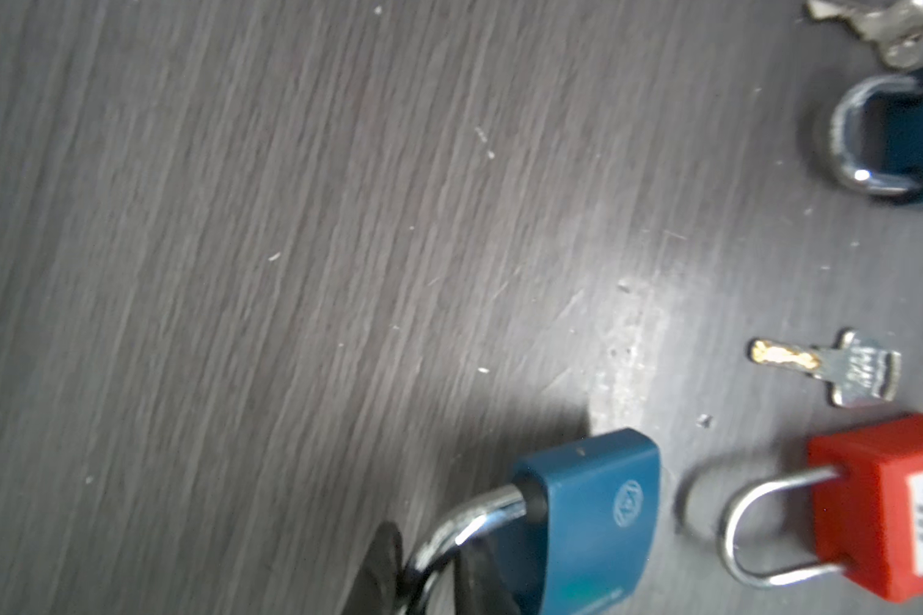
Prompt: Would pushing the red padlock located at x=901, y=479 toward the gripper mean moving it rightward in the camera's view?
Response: No

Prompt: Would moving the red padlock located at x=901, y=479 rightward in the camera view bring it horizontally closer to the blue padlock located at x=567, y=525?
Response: No

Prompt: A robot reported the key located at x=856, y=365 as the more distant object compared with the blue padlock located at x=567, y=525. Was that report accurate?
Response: Yes

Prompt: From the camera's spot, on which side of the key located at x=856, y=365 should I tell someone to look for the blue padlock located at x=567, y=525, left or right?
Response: Left

